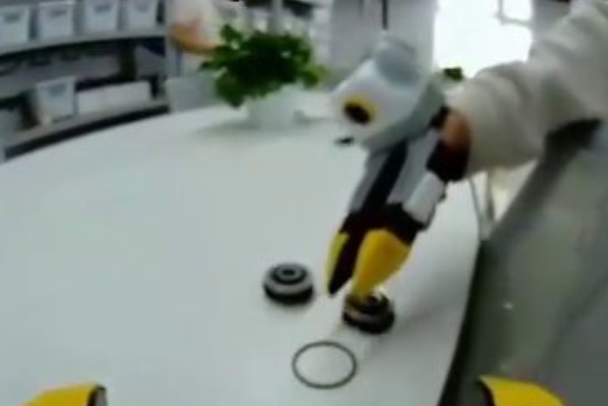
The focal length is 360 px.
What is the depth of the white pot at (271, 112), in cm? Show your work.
Physical span ≈ 14.4 cm
Edges: (246, 107), (296, 107)
Apparent span = 296 - 246 = 50 px
Depth = focal length × physical span / apparent span = 360 × 14.4 / 50 = 103.7 cm
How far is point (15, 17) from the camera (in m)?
1.355
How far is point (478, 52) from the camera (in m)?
4.025
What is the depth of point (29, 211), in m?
0.487
